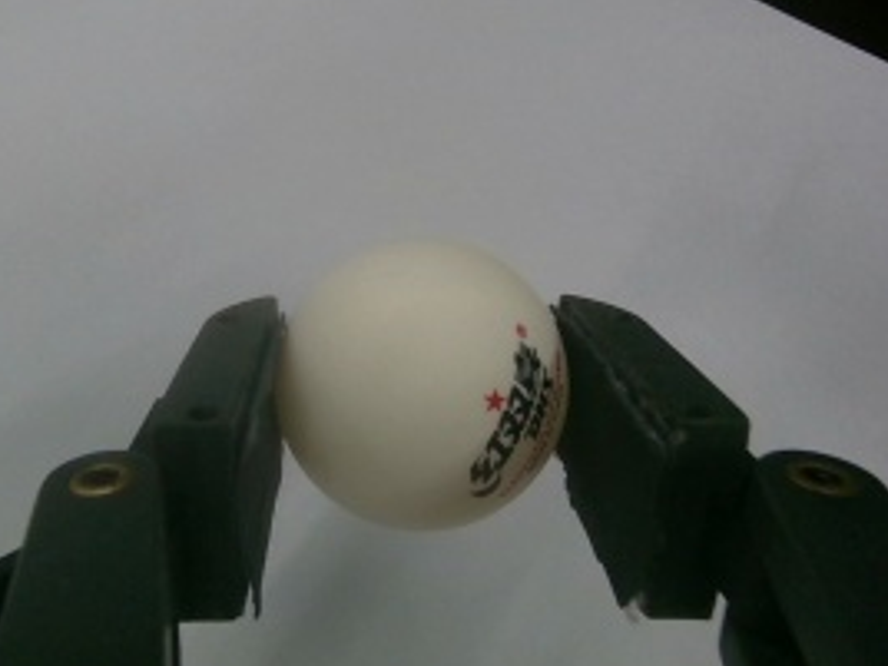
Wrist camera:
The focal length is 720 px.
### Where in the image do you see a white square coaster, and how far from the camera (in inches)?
White square coaster not visible.

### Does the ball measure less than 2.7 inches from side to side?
Yes.

